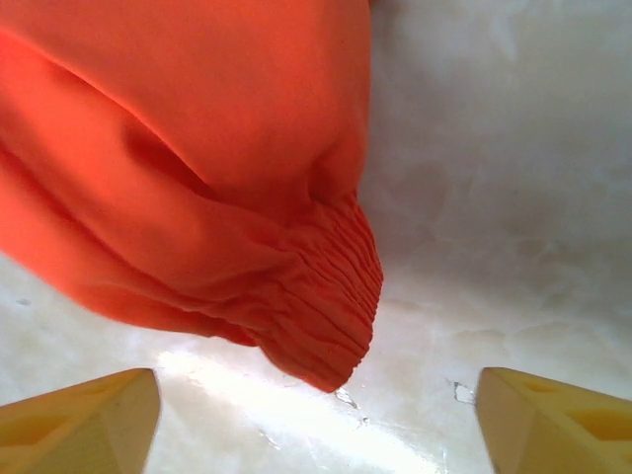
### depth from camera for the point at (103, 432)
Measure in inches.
About 2.8 in.

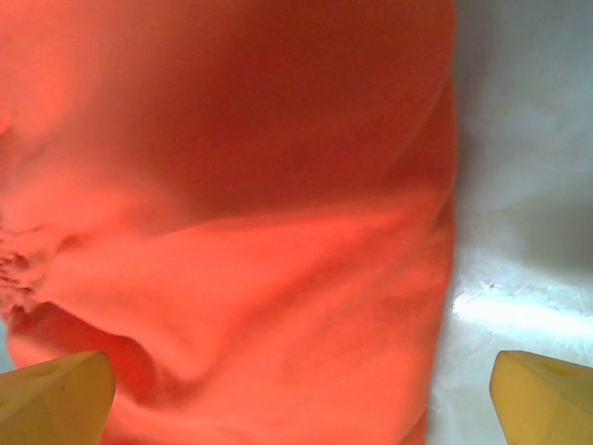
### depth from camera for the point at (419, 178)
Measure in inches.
About 4.0 in.

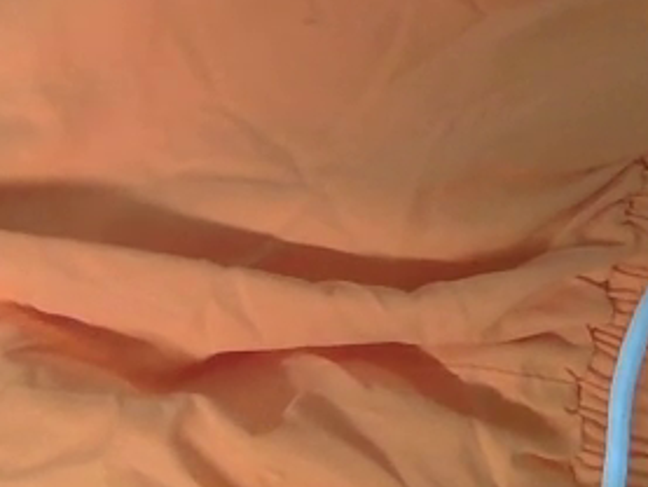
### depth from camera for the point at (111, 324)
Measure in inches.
About 10.7 in.

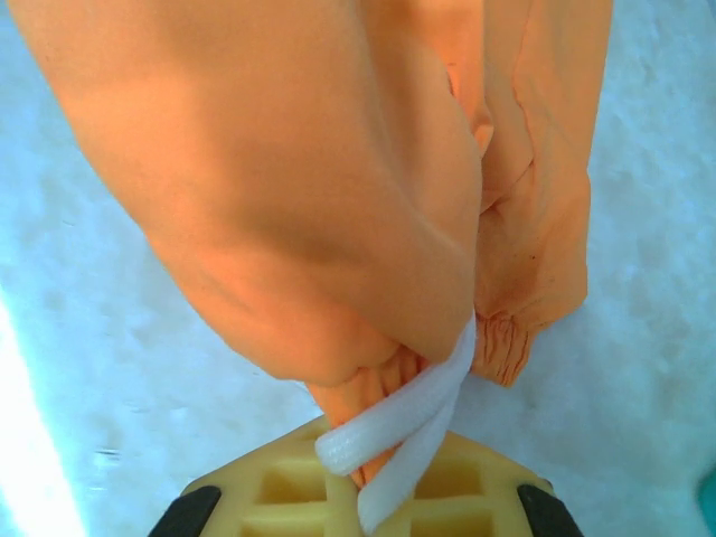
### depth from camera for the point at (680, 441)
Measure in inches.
About 13.6 in.

